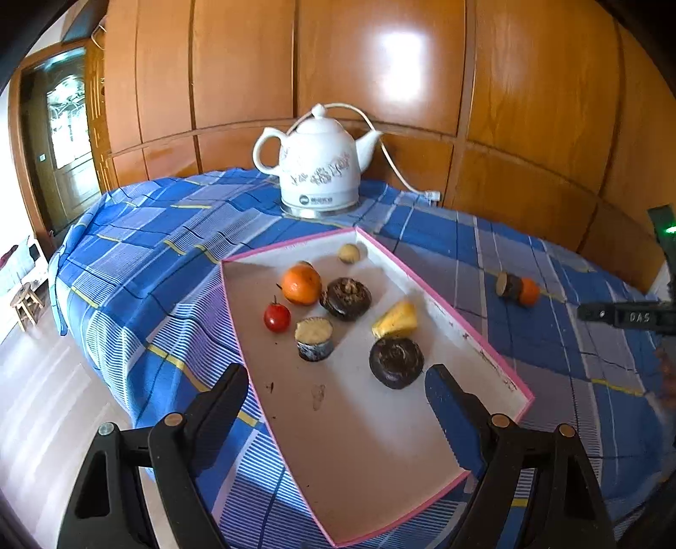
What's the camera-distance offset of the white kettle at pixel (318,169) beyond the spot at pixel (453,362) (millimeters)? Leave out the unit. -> 164
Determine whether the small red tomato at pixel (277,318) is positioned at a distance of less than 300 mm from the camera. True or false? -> True.
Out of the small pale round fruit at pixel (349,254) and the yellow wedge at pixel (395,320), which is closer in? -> yellow wedge
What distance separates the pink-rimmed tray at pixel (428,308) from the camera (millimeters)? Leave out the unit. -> 257
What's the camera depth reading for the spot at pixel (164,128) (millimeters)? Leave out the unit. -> 633
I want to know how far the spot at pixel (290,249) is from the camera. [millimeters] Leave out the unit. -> 316
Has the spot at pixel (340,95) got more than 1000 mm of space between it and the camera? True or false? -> False.
